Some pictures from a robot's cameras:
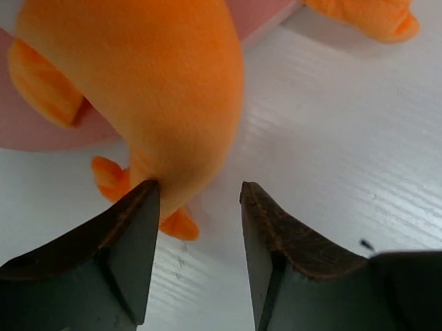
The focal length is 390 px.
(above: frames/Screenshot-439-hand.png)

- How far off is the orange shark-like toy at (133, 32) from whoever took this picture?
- Roughly 4.5 inches.
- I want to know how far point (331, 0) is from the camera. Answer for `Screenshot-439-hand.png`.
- The depth is 6.4 inches.
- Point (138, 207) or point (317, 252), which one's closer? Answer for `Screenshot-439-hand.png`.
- Point (317, 252) is closer to the camera.
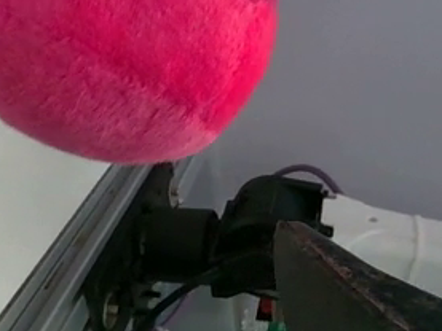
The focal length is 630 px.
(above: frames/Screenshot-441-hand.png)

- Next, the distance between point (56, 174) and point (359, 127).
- About 18.3 inches.
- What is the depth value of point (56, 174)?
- Depth: 15.0 inches.
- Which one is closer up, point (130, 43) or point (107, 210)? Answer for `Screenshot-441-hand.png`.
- Point (130, 43) is in front.
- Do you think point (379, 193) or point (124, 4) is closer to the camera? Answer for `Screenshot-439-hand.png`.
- It looks like point (124, 4) is nearer.
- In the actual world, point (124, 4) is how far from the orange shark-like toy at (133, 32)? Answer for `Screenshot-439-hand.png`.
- Best guess: 0.3 inches.
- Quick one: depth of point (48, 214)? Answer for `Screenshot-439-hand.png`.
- 8.0 inches.
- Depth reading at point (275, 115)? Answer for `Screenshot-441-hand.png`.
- Approximately 30.5 inches.
